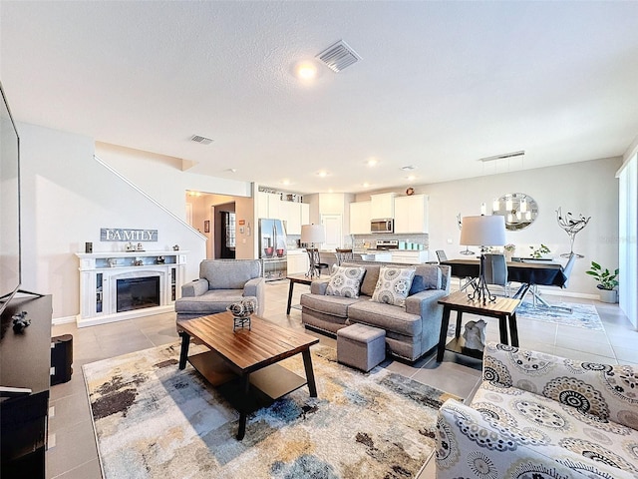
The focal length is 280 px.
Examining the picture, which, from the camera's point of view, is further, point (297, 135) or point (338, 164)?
point (338, 164)

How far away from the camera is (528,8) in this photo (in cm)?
177

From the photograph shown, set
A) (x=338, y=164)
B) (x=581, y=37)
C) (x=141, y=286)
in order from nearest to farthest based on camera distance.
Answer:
1. (x=581, y=37)
2. (x=141, y=286)
3. (x=338, y=164)

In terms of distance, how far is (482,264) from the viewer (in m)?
2.95

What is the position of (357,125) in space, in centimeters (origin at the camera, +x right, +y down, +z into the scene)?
(49, -146, 359)

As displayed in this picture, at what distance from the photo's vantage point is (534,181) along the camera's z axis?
20.0 feet

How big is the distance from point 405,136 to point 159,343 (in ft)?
13.5

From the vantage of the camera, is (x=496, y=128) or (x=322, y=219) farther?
(x=322, y=219)

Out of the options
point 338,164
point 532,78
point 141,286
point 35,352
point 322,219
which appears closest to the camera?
point 35,352

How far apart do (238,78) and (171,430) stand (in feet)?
9.22

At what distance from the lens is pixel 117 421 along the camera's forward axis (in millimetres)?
1921

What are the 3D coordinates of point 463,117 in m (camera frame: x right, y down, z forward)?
(1.72, -1.46, 3.35)

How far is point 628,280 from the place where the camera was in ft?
14.2

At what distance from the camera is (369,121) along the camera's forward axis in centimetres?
347

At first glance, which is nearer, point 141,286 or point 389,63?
point 389,63

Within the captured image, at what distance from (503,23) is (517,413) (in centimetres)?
237

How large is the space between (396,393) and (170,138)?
13.9ft

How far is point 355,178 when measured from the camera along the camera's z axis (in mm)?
6785

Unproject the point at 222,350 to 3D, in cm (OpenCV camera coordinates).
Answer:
(-69, 79, 201)

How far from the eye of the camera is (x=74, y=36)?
6.61 feet

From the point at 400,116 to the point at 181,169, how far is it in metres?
4.60

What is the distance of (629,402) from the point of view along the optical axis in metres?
1.27

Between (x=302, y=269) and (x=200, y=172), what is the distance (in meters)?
3.93
